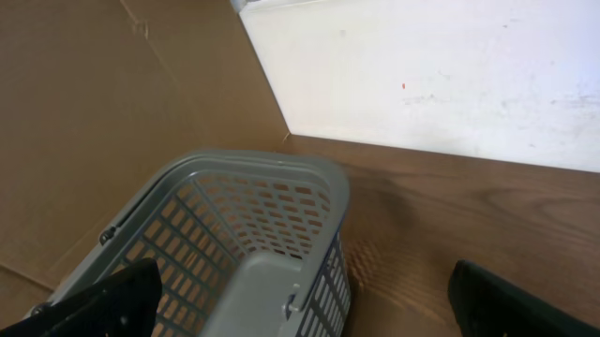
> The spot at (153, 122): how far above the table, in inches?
It's 11.6 inches up.
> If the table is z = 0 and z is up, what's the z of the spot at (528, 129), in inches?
It's 3.2 inches up.
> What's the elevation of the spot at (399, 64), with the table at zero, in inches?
Its height is 8.5 inches.
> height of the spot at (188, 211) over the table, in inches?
It's 8.4 inches up.
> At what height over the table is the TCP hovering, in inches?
The tips are 17.2 inches up.
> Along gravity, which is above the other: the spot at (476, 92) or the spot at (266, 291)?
The spot at (476, 92) is higher.
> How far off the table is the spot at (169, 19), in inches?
Its height is 16.5 inches.
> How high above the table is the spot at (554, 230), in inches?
Its height is 0.0 inches.
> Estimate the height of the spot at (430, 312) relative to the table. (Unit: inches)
Its height is 0.0 inches.
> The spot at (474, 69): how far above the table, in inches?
It's 8.1 inches up.
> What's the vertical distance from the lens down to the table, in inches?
It's 20.5 inches up.
